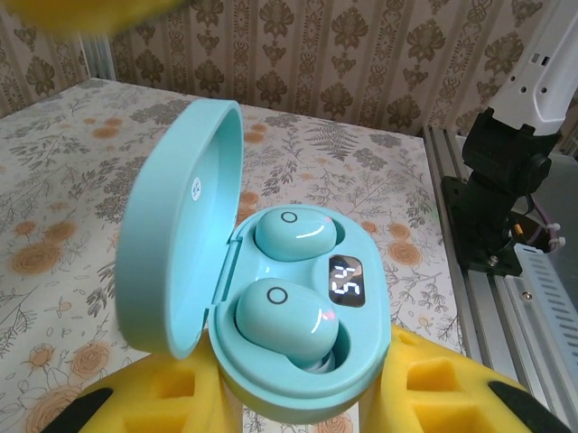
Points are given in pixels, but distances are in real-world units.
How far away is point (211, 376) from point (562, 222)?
2.001 ft

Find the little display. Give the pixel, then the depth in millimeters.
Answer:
(347,281), 82 millimeters

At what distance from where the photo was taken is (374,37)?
2.136 feet

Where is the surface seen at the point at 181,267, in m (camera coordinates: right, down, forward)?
(-0.023, 0.011, 0.074)

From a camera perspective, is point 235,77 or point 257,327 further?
point 235,77

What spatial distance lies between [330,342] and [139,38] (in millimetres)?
862

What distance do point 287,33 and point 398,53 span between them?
0.216 metres

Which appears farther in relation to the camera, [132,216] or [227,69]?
[227,69]

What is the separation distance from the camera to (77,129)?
0.570m

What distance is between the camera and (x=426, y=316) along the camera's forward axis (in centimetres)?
35.2

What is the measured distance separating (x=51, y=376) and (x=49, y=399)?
0.058 feet

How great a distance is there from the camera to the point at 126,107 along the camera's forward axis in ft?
2.136

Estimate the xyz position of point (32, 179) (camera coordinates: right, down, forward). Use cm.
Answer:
(-33.9, -5.0, 45.6)

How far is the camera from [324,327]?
0.067 metres

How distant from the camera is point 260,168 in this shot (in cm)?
53.5

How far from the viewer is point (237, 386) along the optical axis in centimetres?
6.4

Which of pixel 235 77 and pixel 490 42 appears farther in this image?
pixel 235 77

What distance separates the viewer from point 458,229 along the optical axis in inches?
17.87
